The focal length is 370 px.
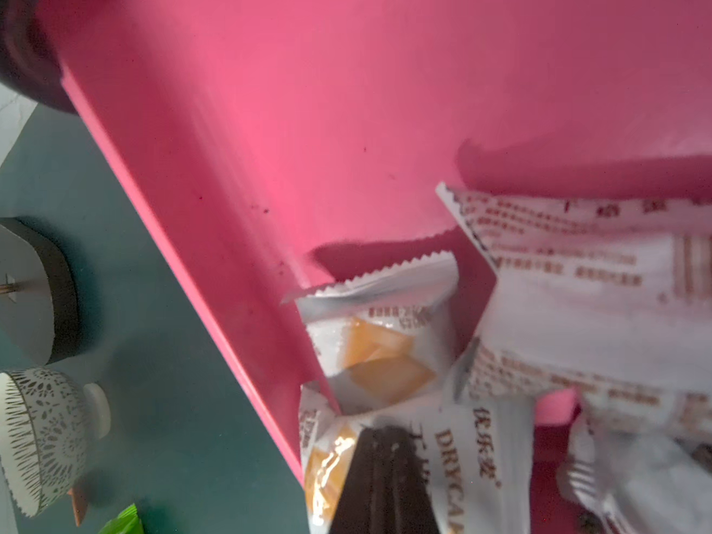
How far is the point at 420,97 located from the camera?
86 millimetres

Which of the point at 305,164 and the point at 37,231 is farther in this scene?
the point at 37,231

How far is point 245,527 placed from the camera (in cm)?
26.4

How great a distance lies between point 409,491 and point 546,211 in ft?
0.201

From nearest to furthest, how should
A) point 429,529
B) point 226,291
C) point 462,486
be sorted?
point 429,529
point 462,486
point 226,291

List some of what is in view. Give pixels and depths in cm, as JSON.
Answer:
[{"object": "pink drawer", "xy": [349, 97], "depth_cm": 9.2}]

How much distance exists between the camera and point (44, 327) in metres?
0.375

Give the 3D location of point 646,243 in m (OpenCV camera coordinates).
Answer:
(0.054, -0.004, 0.066)

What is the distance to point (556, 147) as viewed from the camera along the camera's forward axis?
0.078 metres

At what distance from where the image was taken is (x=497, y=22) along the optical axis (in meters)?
0.074

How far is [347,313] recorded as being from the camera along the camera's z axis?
103mm

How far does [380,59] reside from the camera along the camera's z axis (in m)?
0.085

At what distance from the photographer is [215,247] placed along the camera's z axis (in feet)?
0.370

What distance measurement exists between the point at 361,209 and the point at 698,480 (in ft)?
0.311

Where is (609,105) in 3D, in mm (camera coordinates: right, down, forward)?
(51, -30, 70)

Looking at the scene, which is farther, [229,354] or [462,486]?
[229,354]

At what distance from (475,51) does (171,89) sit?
8.2cm

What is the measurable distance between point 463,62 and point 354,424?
0.089m
